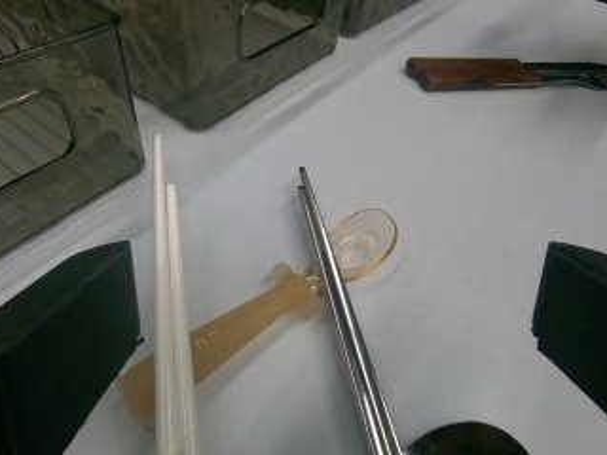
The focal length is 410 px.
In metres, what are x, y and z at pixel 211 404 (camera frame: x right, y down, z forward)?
(-0.033, 0.064, 0.147)

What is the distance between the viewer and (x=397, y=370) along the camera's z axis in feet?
0.54

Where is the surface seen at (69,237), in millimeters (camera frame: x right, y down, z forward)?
(-106, 5, 184)

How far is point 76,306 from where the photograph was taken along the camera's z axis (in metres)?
0.07

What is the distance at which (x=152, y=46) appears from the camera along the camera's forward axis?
213 mm

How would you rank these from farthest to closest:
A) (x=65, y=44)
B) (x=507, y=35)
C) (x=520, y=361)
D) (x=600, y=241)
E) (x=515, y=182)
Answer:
(x=507, y=35) > (x=515, y=182) > (x=600, y=241) > (x=520, y=361) > (x=65, y=44)

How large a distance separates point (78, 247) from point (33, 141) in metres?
0.08

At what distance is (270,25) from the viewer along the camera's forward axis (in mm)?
335

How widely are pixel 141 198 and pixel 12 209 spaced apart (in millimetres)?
55

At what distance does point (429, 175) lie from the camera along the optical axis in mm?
242

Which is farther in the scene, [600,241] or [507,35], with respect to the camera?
[507,35]

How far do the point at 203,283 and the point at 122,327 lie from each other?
0.327 feet

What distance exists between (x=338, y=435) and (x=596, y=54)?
0.41 metres

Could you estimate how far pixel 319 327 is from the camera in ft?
0.56

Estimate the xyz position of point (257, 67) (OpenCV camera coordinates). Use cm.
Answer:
(-2.8, -9.7, 24.8)

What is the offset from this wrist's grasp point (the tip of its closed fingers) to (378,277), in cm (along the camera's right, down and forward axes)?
(2.7, 1.6, 7.8)

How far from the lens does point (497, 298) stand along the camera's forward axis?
7.56 inches

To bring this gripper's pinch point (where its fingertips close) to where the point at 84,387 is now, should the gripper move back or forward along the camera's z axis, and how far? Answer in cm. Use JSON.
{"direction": "back", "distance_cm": 4.5}

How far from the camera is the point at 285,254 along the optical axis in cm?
19.3

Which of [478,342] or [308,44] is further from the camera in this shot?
[308,44]

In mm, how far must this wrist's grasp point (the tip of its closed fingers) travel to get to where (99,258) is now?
59

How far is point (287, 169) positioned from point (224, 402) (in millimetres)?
128

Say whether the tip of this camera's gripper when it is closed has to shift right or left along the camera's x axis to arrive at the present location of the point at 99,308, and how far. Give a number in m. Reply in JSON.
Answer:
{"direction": "left", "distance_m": 0.044}

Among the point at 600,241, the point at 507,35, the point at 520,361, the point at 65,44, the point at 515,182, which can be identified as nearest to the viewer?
the point at 65,44

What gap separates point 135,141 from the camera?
0.654ft

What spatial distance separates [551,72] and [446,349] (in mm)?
272

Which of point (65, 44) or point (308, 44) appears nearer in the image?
point (65, 44)
